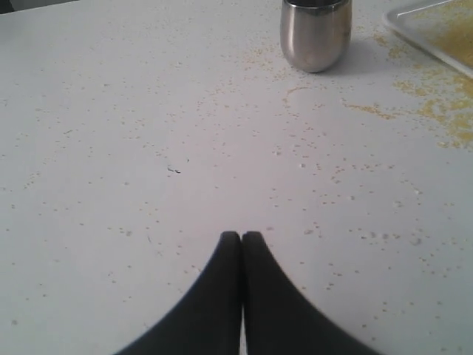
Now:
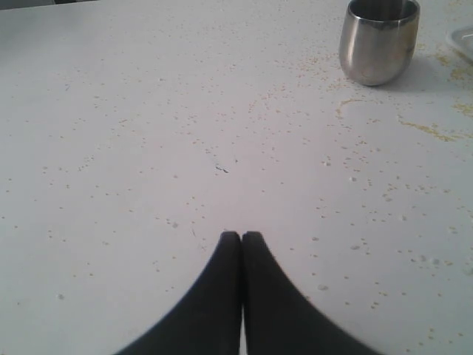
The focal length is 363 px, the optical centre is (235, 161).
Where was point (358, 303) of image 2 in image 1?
[314, 286]
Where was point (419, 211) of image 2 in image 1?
[366, 190]
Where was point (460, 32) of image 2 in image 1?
[395, 12]
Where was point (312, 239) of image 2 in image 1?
[267, 229]
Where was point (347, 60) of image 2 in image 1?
[289, 49]
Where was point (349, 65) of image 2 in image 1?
[292, 54]
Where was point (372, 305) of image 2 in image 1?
[328, 286]
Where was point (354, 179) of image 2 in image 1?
[303, 165]
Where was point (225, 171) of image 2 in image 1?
[177, 171]
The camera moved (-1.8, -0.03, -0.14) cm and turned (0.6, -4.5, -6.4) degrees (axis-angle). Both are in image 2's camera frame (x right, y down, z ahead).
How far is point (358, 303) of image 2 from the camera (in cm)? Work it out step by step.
Match in image 1: (314, 286)
Lens distortion: small
With the camera's turn undone = (314, 286) rotated by (-0.6, 4.5, 6.4) degrees = (330, 303)
Parallax in x = 330 - 358 = -28 px
Pixels from centre = 330 - 235 = 95 px
Depth = (focal length · move right - pixels from centre · move ahead) / parallax = (363 · (-1.8) - 95 · (-0.14)) / (-28) = (-653.4 - (-13.3)) / (-28) = -640.1 / (-28) = 22.9 cm
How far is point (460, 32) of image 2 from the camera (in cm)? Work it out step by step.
Match in image 1: (395, 12)
Lens distortion: small
With the camera's turn undone = (395, 12) rotated by (-0.6, 4.5, 6.4) degrees = (446, 31)
Parallax in x = 446 - 460 = -14 px
Pixels from centre = 446 - 235 = 211 px
Depth = (focal length · move right - pixels from centre · move ahead) / parallax = (363 · (-1.8) - 211 · (-0.14)) / (-14) = (-653.4 - (-29.54)) / (-14) = -623.86 / (-14) = 44.6 cm
